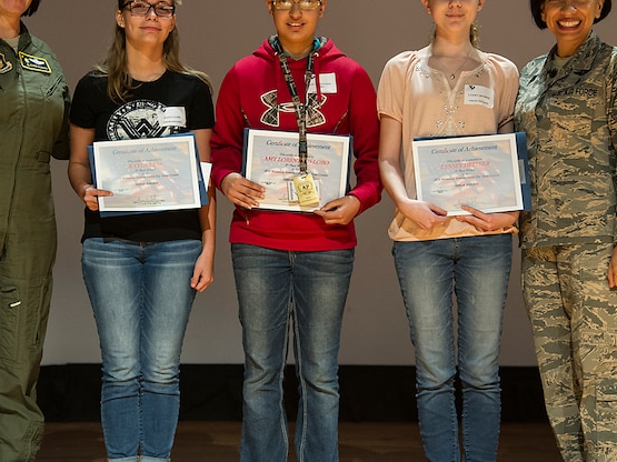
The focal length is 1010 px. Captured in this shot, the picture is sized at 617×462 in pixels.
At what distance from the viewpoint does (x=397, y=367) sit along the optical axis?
5635 mm

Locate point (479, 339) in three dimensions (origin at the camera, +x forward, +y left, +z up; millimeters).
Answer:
(3094, -524, -332)

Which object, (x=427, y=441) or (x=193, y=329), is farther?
(x=193, y=329)

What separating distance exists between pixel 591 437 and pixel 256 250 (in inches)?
46.0

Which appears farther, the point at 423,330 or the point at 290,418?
the point at 290,418

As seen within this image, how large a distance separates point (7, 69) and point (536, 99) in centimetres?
168

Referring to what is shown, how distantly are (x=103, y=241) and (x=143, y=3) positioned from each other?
762mm

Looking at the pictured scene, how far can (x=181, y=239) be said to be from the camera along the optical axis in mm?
3181

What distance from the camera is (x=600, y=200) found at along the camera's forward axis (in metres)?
3.06

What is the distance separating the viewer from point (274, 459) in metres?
3.21

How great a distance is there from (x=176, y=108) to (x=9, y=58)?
564 mm

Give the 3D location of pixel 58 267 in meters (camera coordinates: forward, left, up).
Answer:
(5.58, 1.39, -0.20)

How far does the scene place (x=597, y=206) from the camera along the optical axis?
3054 mm

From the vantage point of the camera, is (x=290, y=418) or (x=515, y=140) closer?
(x=515, y=140)

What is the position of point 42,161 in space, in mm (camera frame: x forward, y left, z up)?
(3273, 868, 227)

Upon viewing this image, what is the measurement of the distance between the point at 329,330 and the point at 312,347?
74 millimetres

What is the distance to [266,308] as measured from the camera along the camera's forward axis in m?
3.15

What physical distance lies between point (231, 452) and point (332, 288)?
180cm

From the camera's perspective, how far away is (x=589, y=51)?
3.14 m

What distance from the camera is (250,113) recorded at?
320 cm

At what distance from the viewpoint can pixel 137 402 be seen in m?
3.18
